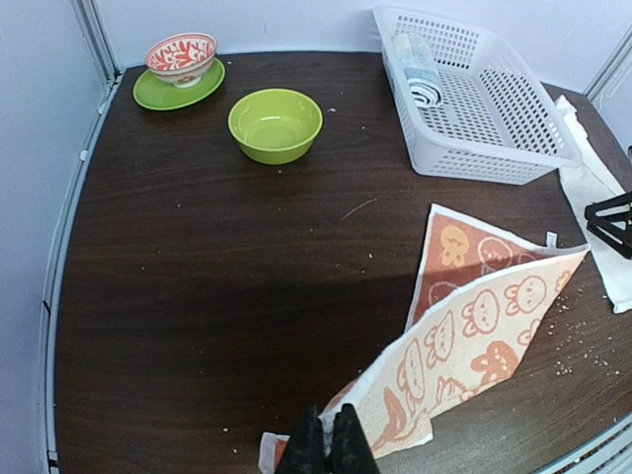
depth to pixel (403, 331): 0.33 m
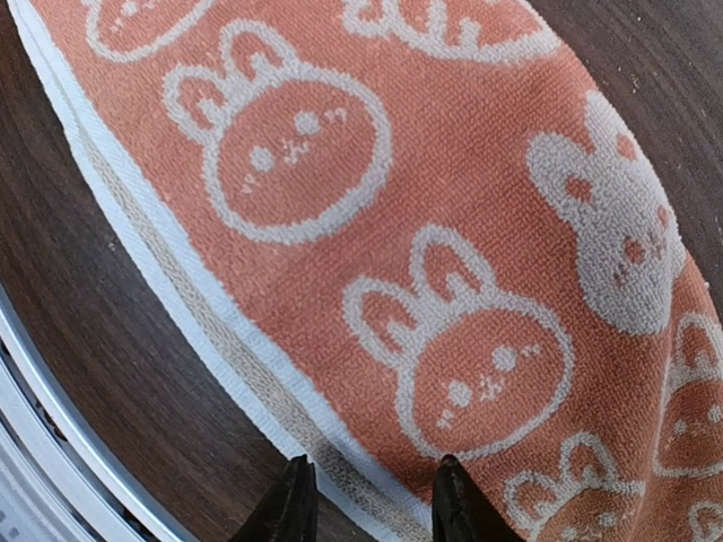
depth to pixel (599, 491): 0.09 m
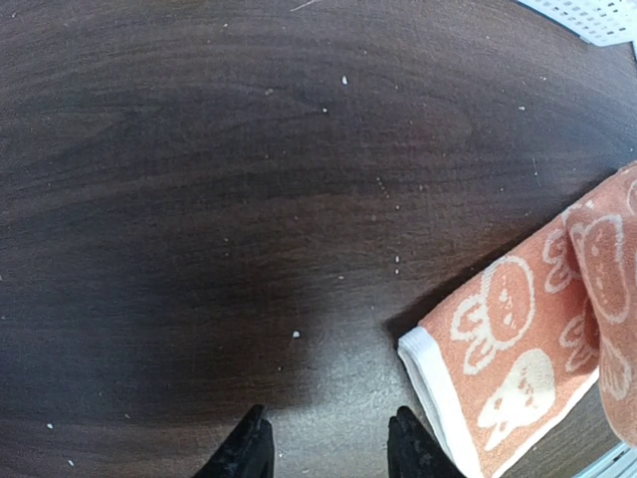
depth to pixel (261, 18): 0.15 m
